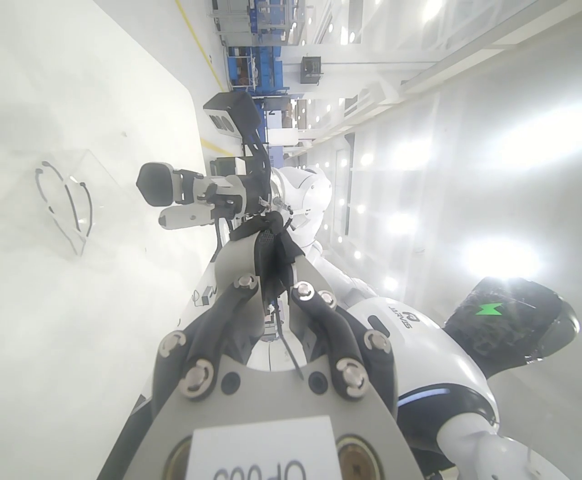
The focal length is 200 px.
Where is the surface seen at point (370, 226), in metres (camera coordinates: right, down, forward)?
(2.495, -0.343, 5.583)

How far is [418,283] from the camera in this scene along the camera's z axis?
4.428 metres

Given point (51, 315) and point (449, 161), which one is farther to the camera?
point (449, 161)

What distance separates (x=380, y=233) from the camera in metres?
5.259

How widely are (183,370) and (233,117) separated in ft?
0.709

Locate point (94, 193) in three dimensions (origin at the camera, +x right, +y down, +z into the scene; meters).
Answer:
(-0.263, -0.064, 0.287)

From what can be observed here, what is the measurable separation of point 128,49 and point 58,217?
0.364m

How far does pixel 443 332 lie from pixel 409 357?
13.8 centimetres

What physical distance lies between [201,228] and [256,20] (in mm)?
4956

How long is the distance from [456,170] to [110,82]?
4.937m

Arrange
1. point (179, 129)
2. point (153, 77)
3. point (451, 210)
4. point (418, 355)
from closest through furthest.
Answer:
point (418, 355), point (153, 77), point (179, 129), point (451, 210)

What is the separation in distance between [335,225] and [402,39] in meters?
4.479

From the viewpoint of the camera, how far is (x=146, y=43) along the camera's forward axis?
1621 mm

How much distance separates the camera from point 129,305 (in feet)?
1.112

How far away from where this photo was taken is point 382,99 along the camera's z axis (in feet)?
14.769

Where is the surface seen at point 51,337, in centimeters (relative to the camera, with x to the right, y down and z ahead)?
(-24.6, 10.7, 21.8)

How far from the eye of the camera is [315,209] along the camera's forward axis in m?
0.364

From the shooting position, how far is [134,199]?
0.375 metres

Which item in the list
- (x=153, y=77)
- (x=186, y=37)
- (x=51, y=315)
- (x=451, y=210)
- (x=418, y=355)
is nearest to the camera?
(x=51, y=315)

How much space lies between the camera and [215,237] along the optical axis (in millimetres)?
896

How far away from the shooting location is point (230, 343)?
7.6cm

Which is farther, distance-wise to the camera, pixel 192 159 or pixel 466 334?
pixel 192 159
